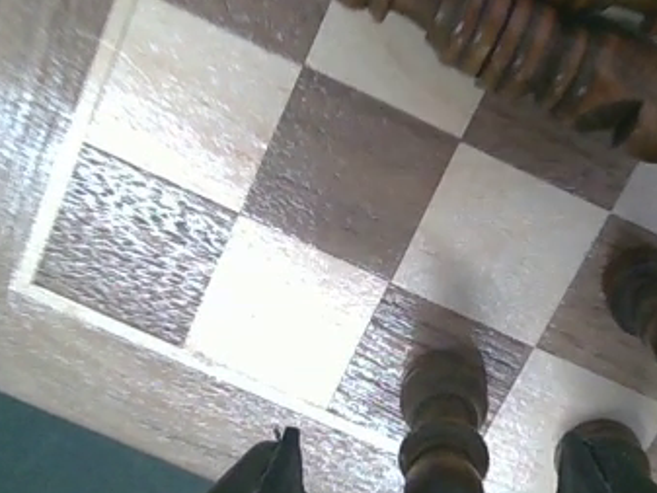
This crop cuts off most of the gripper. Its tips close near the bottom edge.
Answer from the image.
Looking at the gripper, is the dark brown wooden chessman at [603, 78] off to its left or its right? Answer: right
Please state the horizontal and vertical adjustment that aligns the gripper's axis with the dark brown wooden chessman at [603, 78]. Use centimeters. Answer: Go 2.6 centimeters to the right and 3.9 centimeters up.
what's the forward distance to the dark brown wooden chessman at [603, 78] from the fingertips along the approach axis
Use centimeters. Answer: Something like 4.4 centimeters.
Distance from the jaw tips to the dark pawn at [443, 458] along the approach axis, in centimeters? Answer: Looks like 1.7 centimeters.
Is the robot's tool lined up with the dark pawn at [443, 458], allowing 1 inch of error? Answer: yep
